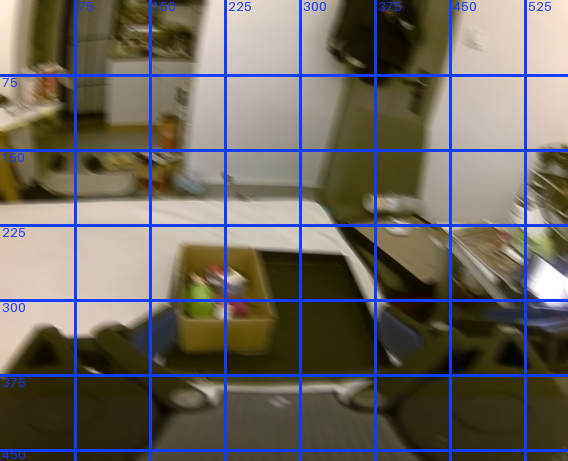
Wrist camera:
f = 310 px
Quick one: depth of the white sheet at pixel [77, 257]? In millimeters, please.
626 millimetres
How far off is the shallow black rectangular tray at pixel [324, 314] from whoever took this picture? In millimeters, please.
652 millimetres
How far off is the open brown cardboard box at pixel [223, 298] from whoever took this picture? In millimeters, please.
588 millimetres
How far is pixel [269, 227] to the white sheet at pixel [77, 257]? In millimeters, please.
543 millimetres
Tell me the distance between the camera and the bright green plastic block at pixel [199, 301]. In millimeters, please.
532 millimetres
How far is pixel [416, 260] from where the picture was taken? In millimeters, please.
921 millimetres
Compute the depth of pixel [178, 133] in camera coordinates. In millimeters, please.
2198 millimetres
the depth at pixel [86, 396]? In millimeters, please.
49 millimetres
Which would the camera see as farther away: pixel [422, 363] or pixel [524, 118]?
pixel [524, 118]
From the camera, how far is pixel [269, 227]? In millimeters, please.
898 millimetres
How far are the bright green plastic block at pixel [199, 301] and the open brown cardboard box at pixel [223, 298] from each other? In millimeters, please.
65 millimetres
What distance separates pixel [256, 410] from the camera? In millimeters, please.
53 millimetres
